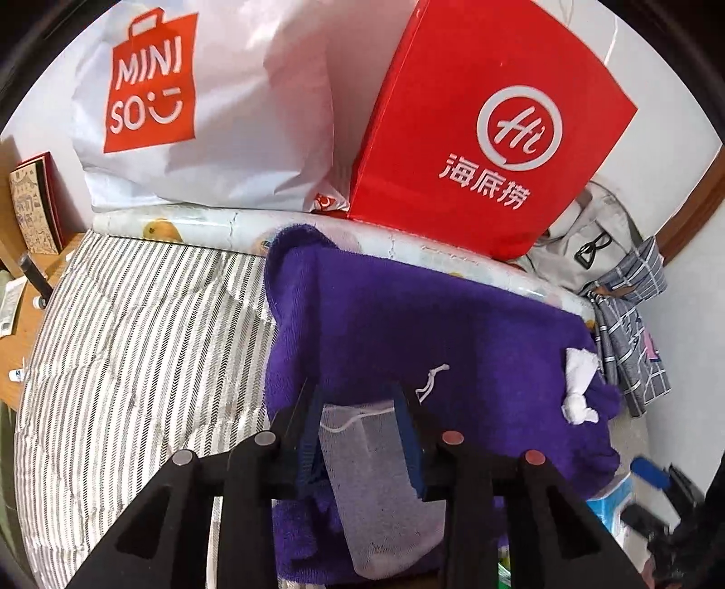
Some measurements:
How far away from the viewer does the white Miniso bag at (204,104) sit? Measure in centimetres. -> approximately 10.8 cm
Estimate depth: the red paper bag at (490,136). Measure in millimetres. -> approximately 176 mm
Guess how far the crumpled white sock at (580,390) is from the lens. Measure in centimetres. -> approximately 21.9 cm
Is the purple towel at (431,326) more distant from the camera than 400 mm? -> nope
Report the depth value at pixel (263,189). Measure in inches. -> approximately 7.4 in
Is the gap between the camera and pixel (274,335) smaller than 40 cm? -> yep
